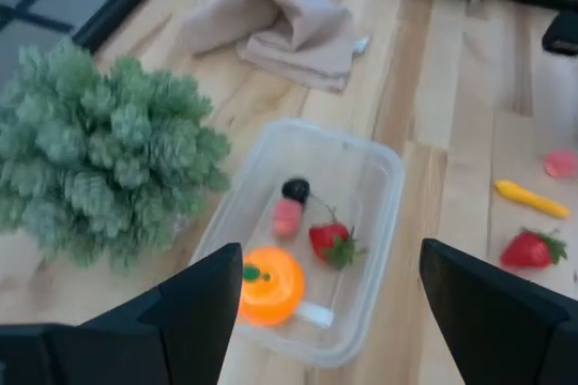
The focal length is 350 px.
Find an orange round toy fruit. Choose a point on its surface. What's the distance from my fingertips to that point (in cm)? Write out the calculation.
Where the fingertips would meet: at (329, 256), depth ≈ 11.0 cm
Orange round toy fruit: at (270, 286), depth ≈ 23.2 cm
Forward = object depth − fingertip depth = 23.2 − 11.0 = 12.2 cm
Right of the fingertips ≈ -2.8 cm
Down from the fingertips ≈ 4.1 cm
Distance = √(forward² + right² + down²) = √(12.2² + (-2.8)² + 4.1²) = 13.2 cm
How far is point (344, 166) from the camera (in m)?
0.337
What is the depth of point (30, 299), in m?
0.263
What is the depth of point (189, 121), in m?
0.213
